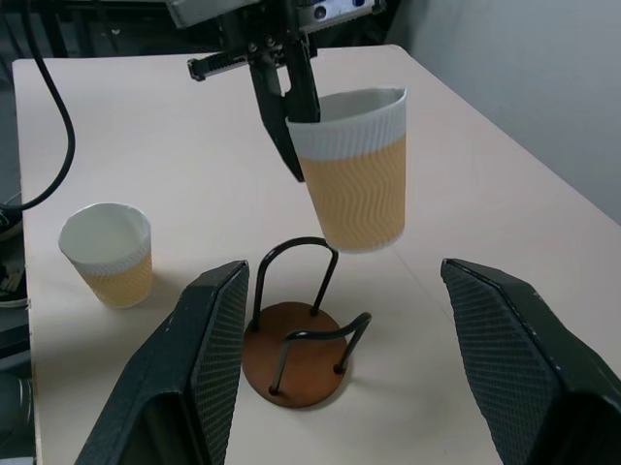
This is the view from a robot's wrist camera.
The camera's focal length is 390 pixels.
Pushing the holder @ (315, 360) to the top cup moves it, in depth from the camera, closer
For the holder @ (315, 360) versus the top cup in the camera frame, the vertical direction is down.
